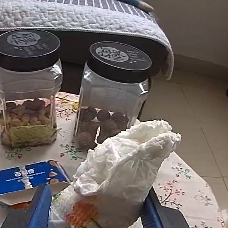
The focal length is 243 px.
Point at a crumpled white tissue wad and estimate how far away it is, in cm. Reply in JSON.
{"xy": [120, 180], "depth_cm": 10.7}
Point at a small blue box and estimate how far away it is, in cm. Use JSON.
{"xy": [29, 180], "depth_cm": 30.4}
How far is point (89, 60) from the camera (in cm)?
32.3
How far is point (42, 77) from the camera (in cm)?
30.2
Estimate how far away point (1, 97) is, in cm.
30.9
